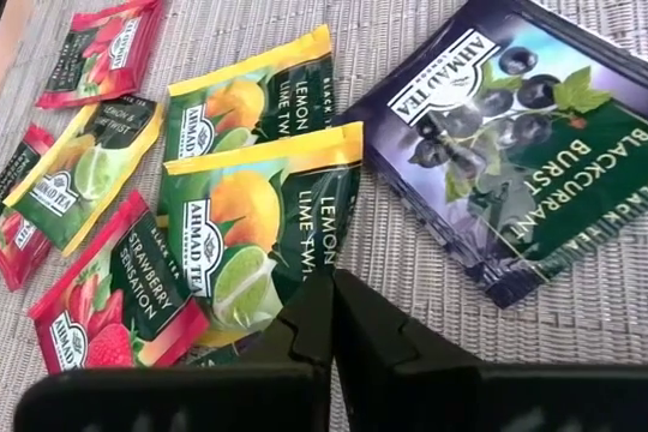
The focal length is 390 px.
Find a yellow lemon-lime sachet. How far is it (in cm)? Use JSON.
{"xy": [256, 222], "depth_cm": 12.8}
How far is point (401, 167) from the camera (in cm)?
11.3
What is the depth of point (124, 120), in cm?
17.9
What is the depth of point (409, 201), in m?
0.109
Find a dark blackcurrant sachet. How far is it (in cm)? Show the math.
Position in the image: (508, 156)
Edges: (424, 224), (623, 49)
Apparent size = sqrt((623 - 424)**2 + (224 - 49)**2) = 265 px
Physical size ~ 6.5 cm
Depth = focal length * physical size / apparent size = 390 * 6.5 / 265 = 9.6 cm
